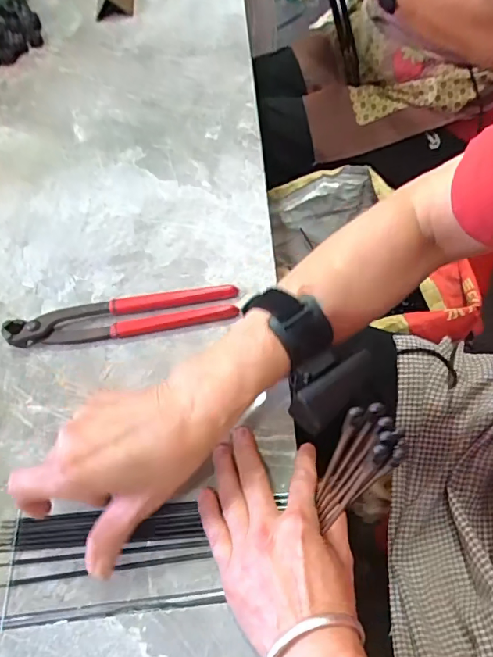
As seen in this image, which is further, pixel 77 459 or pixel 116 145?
pixel 116 145

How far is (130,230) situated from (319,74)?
0.638 metres

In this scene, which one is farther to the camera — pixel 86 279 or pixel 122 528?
pixel 86 279

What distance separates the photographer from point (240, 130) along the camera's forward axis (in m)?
0.575

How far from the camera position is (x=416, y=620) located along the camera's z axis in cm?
39.5

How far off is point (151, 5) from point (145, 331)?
21.19 inches

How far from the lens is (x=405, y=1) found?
2.015ft

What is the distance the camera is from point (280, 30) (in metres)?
1.926

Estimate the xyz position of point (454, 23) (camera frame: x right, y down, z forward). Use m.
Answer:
(0.250, -0.354, 0.597)

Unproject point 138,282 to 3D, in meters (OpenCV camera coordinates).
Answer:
(-0.098, -0.038, 0.470)

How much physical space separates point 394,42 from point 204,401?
741mm

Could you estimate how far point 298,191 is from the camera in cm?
81.0

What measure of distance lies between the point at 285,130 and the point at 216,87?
10.32 inches

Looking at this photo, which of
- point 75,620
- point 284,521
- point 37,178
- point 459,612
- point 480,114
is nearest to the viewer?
point 284,521

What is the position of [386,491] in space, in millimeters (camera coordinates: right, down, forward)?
(294, 343, 914)

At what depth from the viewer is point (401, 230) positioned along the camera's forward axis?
1.057ft

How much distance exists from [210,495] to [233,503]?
0.023m

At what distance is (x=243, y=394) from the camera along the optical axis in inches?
11.78

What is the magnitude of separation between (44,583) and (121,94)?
21.41 inches

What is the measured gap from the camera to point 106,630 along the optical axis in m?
0.299

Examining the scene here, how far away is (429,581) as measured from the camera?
16.32 inches

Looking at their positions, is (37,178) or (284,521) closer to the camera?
(284,521)

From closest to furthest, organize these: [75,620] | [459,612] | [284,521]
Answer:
1. [284,521]
2. [75,620]
3. [459,612]
